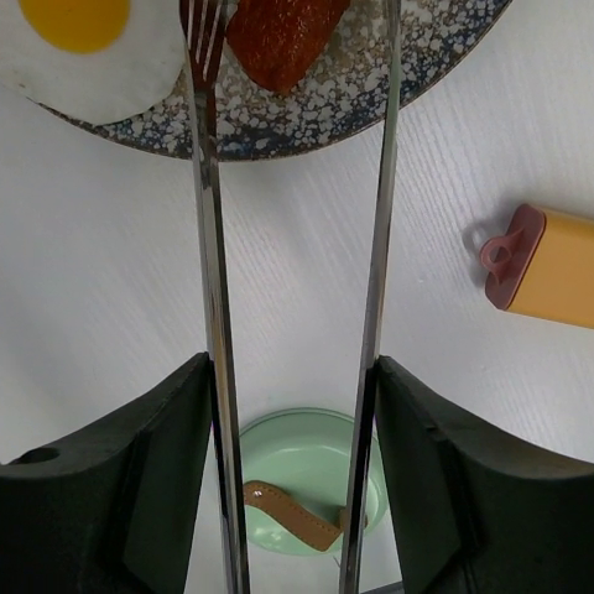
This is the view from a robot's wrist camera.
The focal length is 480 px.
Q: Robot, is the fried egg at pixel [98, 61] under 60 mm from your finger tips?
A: Nope
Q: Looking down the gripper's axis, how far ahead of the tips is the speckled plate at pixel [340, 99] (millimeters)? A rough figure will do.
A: Roughly 113 mm
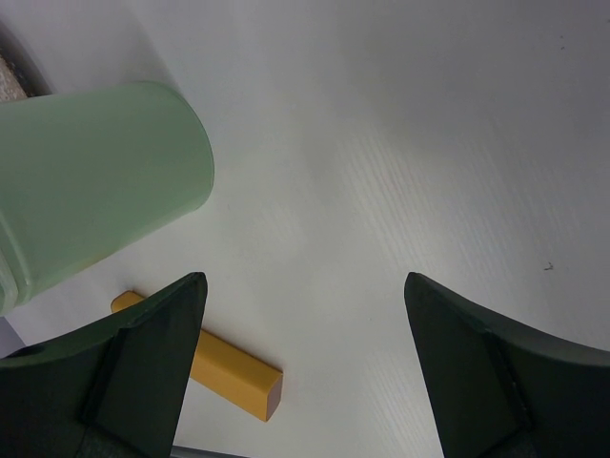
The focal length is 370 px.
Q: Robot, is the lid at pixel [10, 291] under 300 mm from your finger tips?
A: Yep
